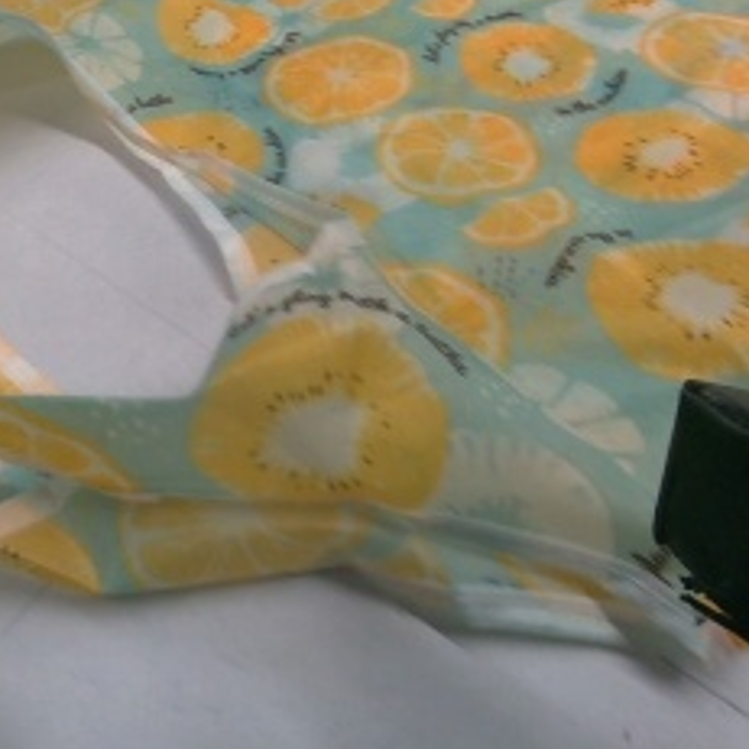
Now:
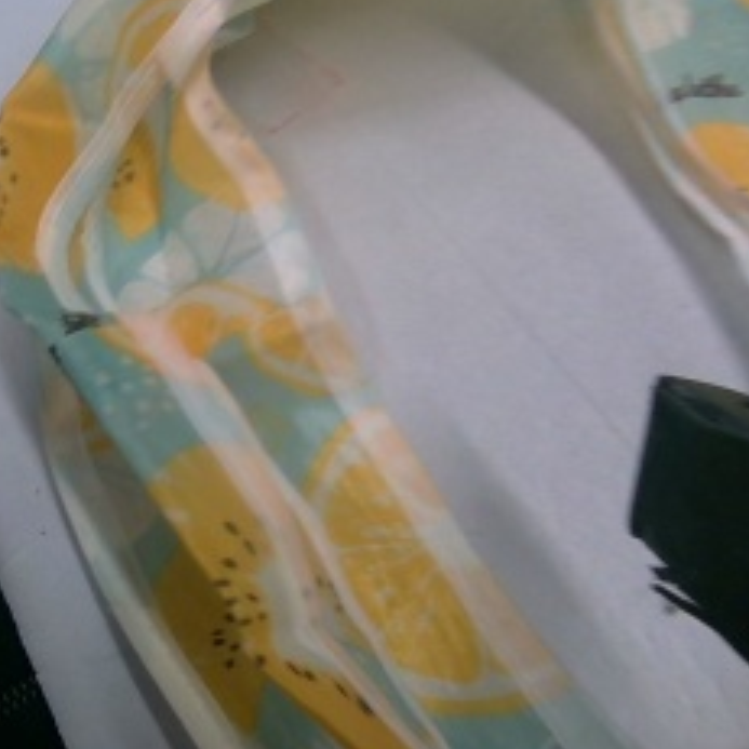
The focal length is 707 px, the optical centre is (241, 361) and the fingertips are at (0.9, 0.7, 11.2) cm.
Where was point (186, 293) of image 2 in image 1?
out of view
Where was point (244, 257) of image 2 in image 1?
out of view
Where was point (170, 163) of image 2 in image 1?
out of view
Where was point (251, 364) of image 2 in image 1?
out of view
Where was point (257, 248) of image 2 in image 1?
out of view
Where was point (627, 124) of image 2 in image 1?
[108, 131]
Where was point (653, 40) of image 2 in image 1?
[109, 83]
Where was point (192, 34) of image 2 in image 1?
out of view
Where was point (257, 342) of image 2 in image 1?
out of view
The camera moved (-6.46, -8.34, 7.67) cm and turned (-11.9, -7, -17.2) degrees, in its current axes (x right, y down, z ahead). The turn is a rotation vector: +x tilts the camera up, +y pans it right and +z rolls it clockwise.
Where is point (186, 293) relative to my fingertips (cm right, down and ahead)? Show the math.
Match in image 1: out of view, so can't triangulate
Depth ≈ 13.6 cm
Right of the camera = (x − centre x) × depth / focal length = (186 − 241) × 13.6 / 707 = -1.1 cm
Down from the camera = (y − centre y) × depth / focal length = (293 − 361) × 13.6 / 707 = -1.3 cm
Offset = (right, down, depth) − fingertips = (-1.1, -1.3, 13.6) − (0.9, 0.7, 11.2) = (-2.0, -2.0, 2.4) cm
Between the fingers? no
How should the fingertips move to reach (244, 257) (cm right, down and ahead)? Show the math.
Match in image 1: out of view, so can't triangulate
Depth ≈ 13.3 cm
Right of the camera = (x − centre x) × depth / focal length = (244 − 241) × 13.3 / 707 = 0.1 cm
Down from the camera = (y − centre y) × depth / focal length = (257 − 361) × 13.3 / 707 = -2.0 cm
Offset = (right, down, depth) − fingertips = (0.1, -2.0, 13.3) − (0.9, 0.7, 11.2) = (-0.8, -2.7, 2.1) cm
Between the fingers? no
